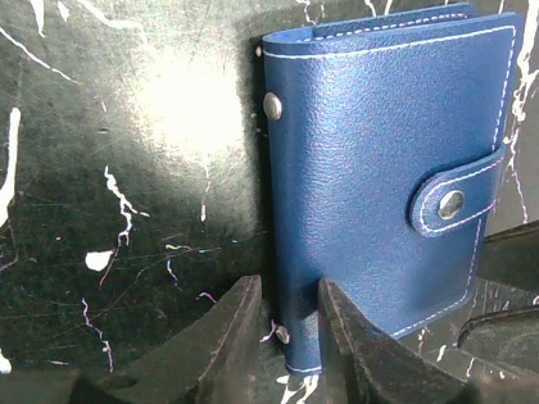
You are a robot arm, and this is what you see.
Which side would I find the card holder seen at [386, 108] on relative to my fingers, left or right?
Right, judging by the image.
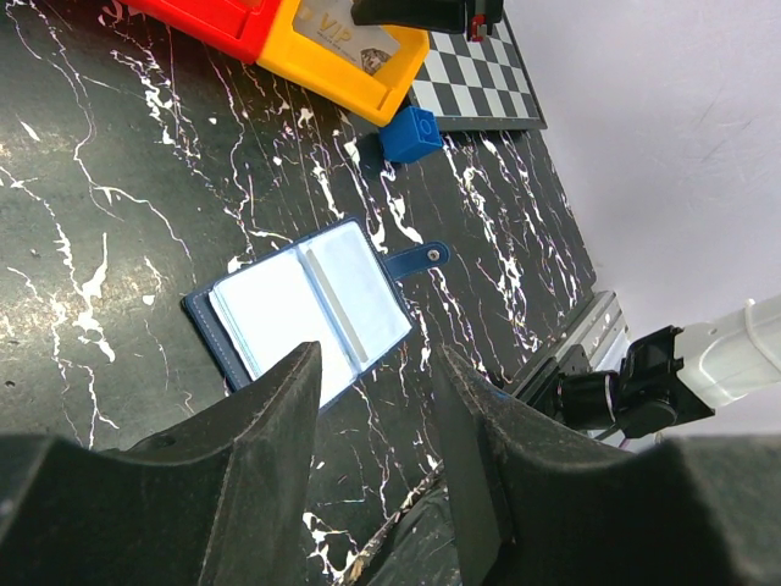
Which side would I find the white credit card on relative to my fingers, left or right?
Left, judging by the image.
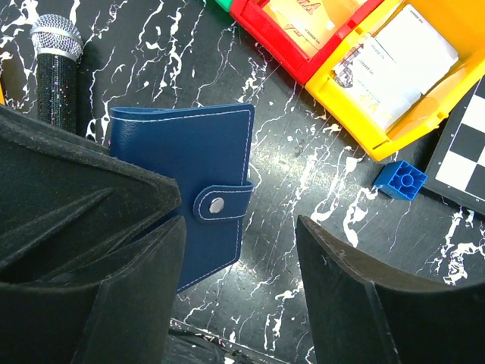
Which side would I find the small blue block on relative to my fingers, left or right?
Right, judging by the image.
